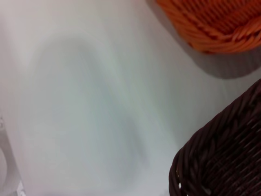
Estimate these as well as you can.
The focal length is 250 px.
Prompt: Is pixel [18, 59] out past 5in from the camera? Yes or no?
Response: yes

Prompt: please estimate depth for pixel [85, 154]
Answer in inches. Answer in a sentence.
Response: From the lens, pixel [85, 154] is about 11.3in away.

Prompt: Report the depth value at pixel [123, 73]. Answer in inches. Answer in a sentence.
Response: Looking through the camera, pixel [123, 73] is about 11.5in away.

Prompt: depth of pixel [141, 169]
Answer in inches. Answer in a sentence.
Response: Pixel [141, 169] has a depth from the camera of 11.1in.

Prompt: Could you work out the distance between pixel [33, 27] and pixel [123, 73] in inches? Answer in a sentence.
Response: Pixel [123, 73] lies at a distance from pixel [33, 27] of about 5.0in.

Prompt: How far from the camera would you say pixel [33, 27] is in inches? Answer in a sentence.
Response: Along the camera's viewing axis, pixel [33, 27] is 12.1in out.

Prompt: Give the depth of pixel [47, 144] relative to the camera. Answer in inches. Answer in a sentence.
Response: The camera's distance to pixel [47, 144] comes out to 11.5in.

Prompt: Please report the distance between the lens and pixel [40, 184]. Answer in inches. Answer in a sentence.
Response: The camera's distance to pixel [40, 184] comes out to 11.3in.

